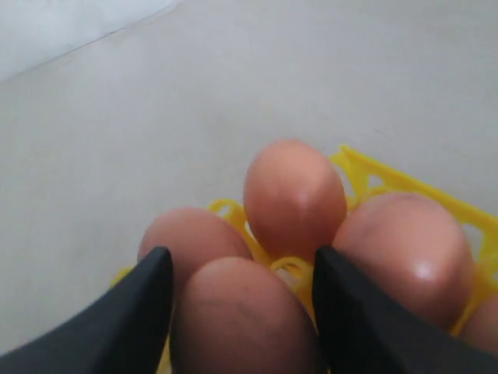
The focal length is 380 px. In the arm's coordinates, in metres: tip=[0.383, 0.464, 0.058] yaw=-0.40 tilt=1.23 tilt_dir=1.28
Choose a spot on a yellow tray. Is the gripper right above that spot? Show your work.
Yellow tray: pixel (362, 171)
Where the gripper would land: (292, 368)
Offset right in the image: about 0.054 m
Offset up in the image: about 0.109 m
Image right, in the arm's axes = (cos(yaw), sin(yaw)) = (cos(-0.40), sin(-0.40)) = (0.921, -0.389)
Image up, in the arm's axes = (-sin(yaw), cos(yaw)) = (0.389, 0.921)
Move = offset right * image right + offset up * image up = 0.054 * (0.921, -0.389) + 0.109 * (0.389, 0.921) = (0.092, 0.079) m
Target = tip + move = (0.383, 0.464) + (0.092, 0.079) = (0.475, 0.543) m
Distance to move = sqrt(0.092^2 + 0.079^2) = 0.121 m
Lined up (within 0.02 m)? 0.121 >= 0.02, so no
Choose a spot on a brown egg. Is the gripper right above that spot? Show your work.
Brown egg: pixel (294, 199)
Where the gripper would land: (292, 368)
Offset right in the image: about 0.018 m
Offset up in the image: about 0.026 m
Image right, in the arm's axes = (cos(yaw), sin(yaw)) = (cos(-0.40), sin(-0.40)) = (0.921, -0.389)
Image up, in the arm's axes = (-sin(yaw), cos(yaw)) = (0.389, 0.921)
Move = offset right * image right + offset up * image up = 0.018 * (0.921, -0.389) + 0.026 * (0.389, 0.921) = (0.027, 0.017) m
Target = tip + move = (0.383, 0.464) + (0.027, 0.017) = (0.410, 0.481) m
Distance to move = sqrt(0.027^2 + 0.017^2) = 0.032 m
Lined up (within 0.02 m)? 0.032 >= 0.02, so no
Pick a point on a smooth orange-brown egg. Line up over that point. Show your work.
Smooth orange-brown egg: pixel (479, 331)
Where the gripper would land: (292, 368)
Offset right in the image: about 0.058 m
Offset up in the image: about -0.026 m (measured parallel to the ground, though from here the point appears above the landing spot)
Image right, in the arm's axes = (cos(yaw), sin(yaw)) = (cos(-0.40), sin(-0.40)) = (0.921, -0.389)
Image up, in the arm's axes = (-sin(yaw), cos(yaw)) = (0.389, 0.921)
Move = offset right * image right + offset up * image up = 0.058 * (0.921, -0.389) + (-0.026) * (0.389, 0.921) = (0.043, -0.047) m
Target = tip + move = (0.383, 0.464) + (0.043, -0.047) = (0.426, 0.417) m
Distance to move = sqrt(0.043^2 + (-0.047)^2) = 0.064 m
Lined up before moving (within 0.02 m)? 0.064 >= 0.02, so no
